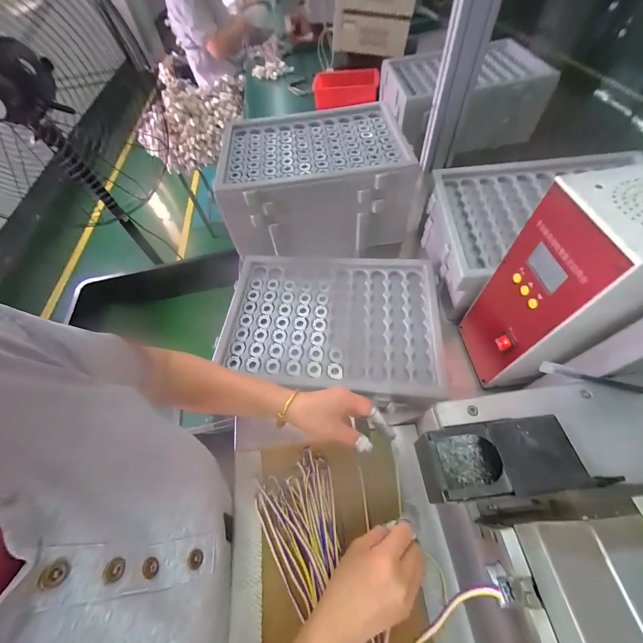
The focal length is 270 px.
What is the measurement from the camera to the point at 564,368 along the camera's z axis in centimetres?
31.3

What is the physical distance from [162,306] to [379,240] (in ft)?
2.405

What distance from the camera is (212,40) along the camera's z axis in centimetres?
136.2

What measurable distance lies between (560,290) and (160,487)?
0.416 metres

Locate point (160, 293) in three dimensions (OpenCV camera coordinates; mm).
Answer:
(-541, -95, 922)

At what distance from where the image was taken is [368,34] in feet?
3.416

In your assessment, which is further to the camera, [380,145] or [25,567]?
[380,145]

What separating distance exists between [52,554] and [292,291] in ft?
1.479

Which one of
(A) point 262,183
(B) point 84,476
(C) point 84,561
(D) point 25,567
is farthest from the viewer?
(A) point 262,183

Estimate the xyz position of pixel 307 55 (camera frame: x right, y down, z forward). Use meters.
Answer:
(-0.072, -1.323, 1.359)

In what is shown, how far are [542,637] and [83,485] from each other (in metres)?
0.308

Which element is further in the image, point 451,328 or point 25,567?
point 451,328

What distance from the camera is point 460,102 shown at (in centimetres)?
73.8

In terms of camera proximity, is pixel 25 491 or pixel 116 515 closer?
pixel 25 491

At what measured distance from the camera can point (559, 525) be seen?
0.629 ft

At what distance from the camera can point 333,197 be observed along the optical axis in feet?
1.747

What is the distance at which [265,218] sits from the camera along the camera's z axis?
0.574 metres

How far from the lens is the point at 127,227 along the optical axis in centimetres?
105.5

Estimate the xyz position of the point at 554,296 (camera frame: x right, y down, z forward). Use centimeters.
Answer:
(24.9, -2.6, 29.3)

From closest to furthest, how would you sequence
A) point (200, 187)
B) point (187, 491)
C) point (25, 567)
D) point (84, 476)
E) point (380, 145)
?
1. point (25, 567)
2. point (84, 476)
3. point (187, 491)
4. point (380, 145)
5. point (200, 187)

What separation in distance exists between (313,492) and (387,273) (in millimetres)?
412

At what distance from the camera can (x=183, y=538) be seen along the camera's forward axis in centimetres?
21.1

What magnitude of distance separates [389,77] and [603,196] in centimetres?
94.4
